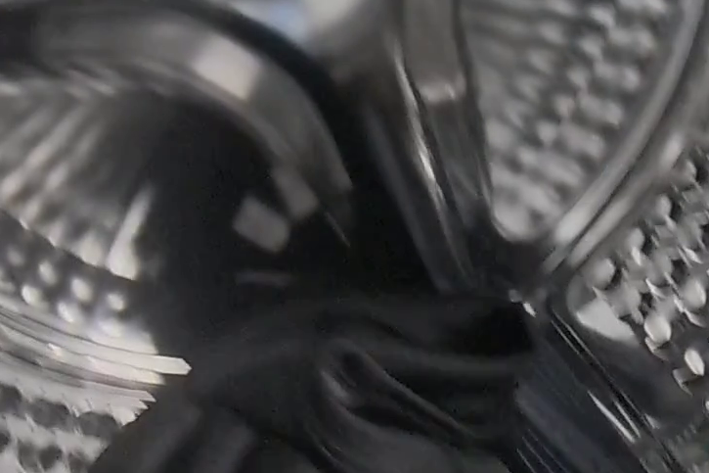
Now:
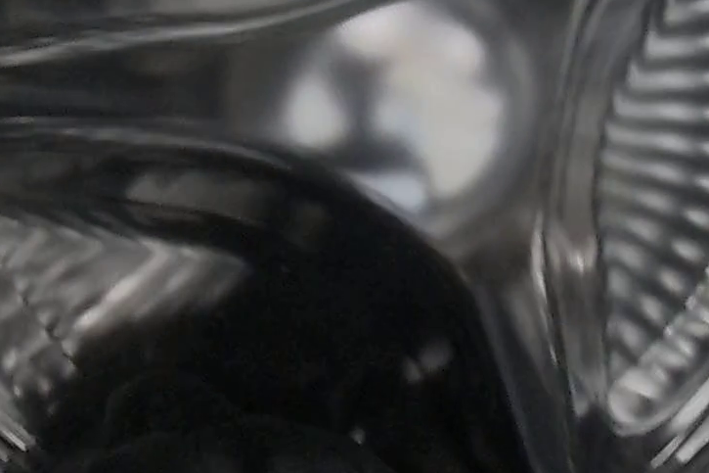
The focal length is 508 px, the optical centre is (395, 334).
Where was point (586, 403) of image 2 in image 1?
[471, 215]
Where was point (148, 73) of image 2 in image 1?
out of view
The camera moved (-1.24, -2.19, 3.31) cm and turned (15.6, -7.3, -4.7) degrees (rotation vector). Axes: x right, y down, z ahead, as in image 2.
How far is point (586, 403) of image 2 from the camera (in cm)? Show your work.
In image 1: (471, 215)
Lens distortion: too large to triangulate
Depth by eye ≈ 24.1 cm
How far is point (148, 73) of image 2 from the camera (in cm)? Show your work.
In image 1: out of view, so can't triangulate
Depth by eye ≈ 15.2 cm
